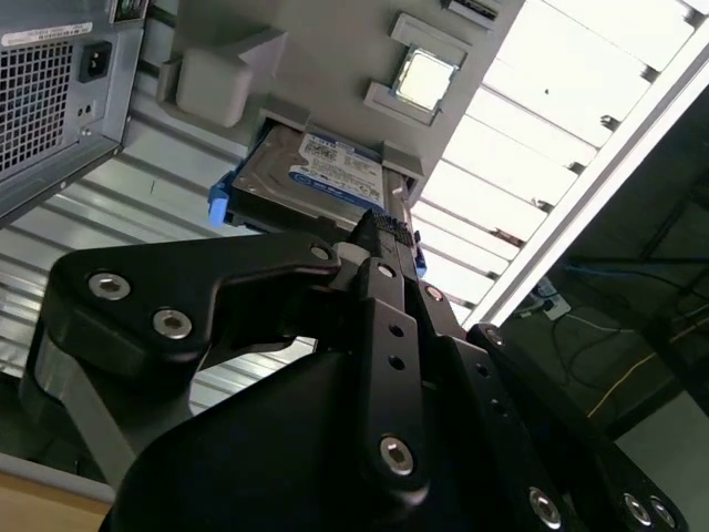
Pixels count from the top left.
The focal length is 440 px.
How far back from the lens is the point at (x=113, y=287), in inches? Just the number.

2.8

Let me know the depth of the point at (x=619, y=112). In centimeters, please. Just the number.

33.7

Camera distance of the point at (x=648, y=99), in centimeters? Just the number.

33.0

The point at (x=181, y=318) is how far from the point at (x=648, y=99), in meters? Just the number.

0.386

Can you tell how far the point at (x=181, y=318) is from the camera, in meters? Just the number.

0.073

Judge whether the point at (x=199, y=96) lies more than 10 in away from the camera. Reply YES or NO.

NO

